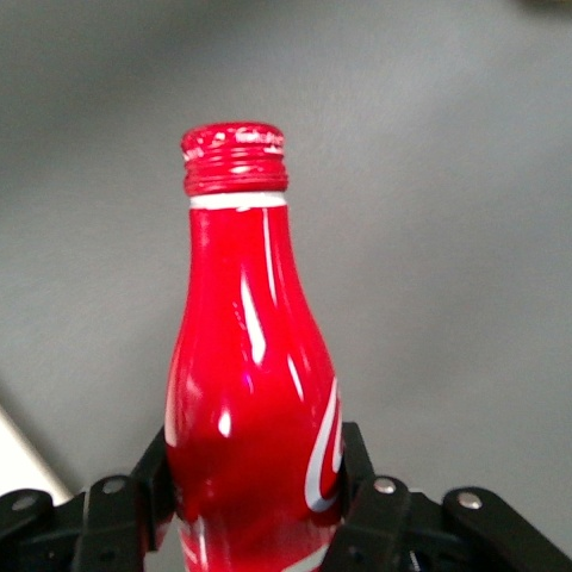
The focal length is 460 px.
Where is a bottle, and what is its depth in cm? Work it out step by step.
Pixel: (253, 420)
Endpoints: (175, 346), (324, 346)
Size in pixels = 324 - 175 = 149 px
Real size: about 4.2 cm
Depth = focal length * real size / size in pixels = 460 * 4.2 / 149 = 13.0 cm
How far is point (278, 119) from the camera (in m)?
0.315
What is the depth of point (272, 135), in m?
0.124
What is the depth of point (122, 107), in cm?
30.6
